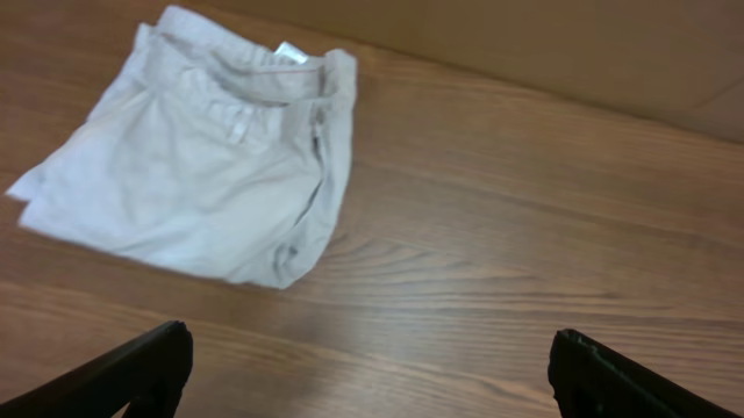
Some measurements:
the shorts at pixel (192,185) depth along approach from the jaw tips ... 10.6 inches
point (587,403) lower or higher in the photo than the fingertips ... Lower
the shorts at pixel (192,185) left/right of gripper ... Left
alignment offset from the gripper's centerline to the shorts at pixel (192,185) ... Left 7.0 inches, then down 2.7 inches
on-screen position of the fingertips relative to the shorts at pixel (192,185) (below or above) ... Below
